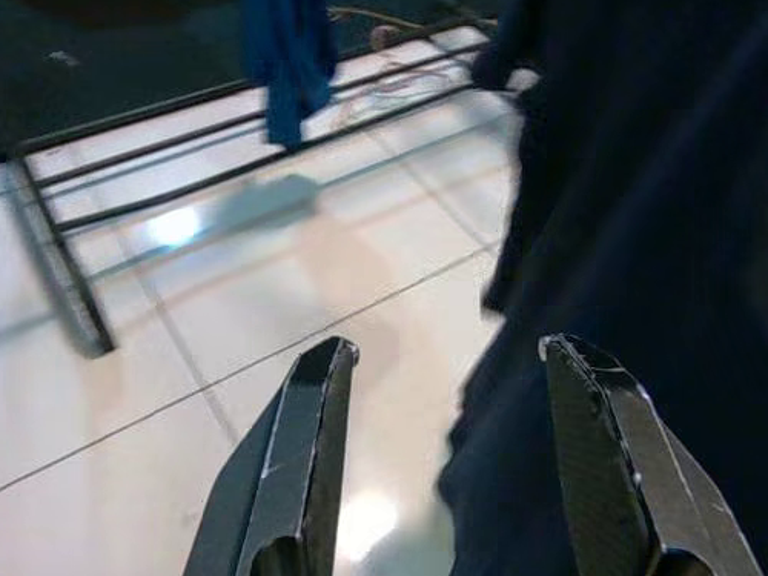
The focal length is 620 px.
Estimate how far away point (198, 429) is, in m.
0.85
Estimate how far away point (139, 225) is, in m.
1.03
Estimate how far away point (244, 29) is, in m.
0.83
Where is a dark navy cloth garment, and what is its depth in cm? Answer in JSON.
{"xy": [288, 42], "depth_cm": 81.8}
